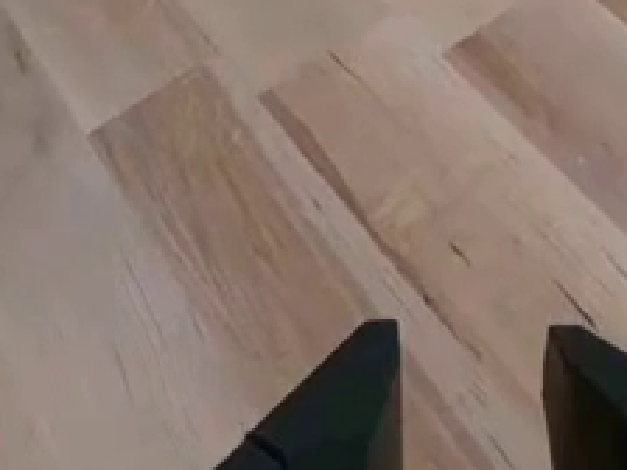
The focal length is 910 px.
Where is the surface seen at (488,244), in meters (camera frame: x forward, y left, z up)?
(0.212, -0.042, -0.002)

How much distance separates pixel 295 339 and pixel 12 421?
0.224 feet

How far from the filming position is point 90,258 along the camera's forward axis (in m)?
0.236

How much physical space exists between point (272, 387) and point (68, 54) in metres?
0.128

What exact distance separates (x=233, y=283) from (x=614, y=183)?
3.74 inches

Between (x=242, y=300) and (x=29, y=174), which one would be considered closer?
(x=242, y=300)

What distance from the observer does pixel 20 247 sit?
9.59 inches

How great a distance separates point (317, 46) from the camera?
255 millimetres

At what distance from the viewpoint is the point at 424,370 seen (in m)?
0.201

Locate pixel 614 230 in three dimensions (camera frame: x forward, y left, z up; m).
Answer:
(0.206, -0.070, 0.001)

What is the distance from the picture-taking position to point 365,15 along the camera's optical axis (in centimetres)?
25.7

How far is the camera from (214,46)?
0.264 meters

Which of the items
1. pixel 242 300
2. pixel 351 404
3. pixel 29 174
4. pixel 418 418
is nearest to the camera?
pixel 351 404

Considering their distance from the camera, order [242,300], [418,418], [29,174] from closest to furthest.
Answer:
1. [418,418]
2. [242,300]
3. [29,174]

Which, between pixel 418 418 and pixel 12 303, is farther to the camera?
pixel 12 303

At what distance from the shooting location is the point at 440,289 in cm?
21.0

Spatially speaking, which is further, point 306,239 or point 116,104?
point 116,104

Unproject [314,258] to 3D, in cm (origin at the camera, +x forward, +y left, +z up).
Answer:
(22.2, -0.1, -0.6)

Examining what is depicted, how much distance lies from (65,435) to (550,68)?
0.149m

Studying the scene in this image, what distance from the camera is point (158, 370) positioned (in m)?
0.216

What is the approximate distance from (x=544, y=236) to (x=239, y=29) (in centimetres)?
11.2

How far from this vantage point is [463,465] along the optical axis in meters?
0.188
